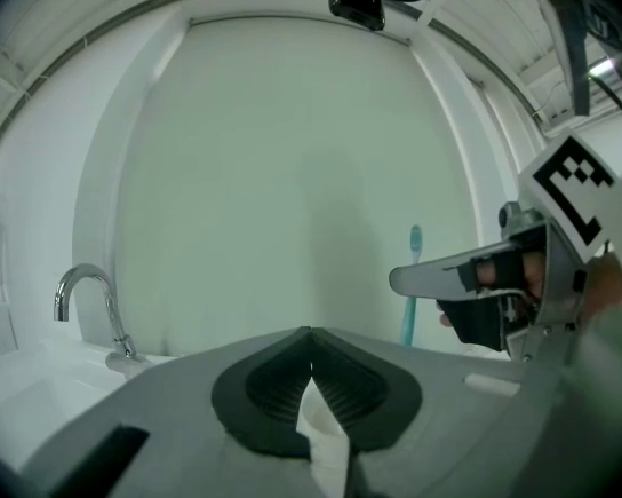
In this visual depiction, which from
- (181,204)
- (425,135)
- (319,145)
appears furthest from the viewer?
(425,135)

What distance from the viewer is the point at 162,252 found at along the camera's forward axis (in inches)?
16.99

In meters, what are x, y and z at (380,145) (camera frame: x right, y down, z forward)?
(0.270, -0.401, 0.587)

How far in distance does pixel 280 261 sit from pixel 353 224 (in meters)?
0.257

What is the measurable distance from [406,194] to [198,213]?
0.722m

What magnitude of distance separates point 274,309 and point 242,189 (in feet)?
1.217

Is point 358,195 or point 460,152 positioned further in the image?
point 460,152

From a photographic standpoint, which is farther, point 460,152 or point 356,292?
point 460,152

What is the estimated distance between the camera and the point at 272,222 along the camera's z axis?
19.56 inches

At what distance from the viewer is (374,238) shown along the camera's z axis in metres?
0.552

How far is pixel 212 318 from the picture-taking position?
1.457ft

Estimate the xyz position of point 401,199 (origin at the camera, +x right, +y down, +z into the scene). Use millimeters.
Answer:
(338, -182, 585)

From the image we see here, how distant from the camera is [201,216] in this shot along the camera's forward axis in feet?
1.511

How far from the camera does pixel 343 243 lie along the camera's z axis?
20.90 inches

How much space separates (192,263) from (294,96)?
70.0 centimetres

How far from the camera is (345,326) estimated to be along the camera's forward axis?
0.512 m

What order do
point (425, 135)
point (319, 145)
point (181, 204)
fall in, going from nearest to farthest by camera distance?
point (181, 204) < point (319, 145) < point (425, 135)

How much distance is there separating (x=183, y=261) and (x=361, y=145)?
71.7 centimetres

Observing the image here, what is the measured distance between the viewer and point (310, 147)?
53.3cm

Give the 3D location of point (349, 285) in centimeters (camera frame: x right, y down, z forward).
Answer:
(11.9, 11.4, 52.5)

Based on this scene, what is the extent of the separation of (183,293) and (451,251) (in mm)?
1001

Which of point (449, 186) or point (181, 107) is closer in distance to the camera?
point (181, 107)

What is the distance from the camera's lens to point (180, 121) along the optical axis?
45.6cm
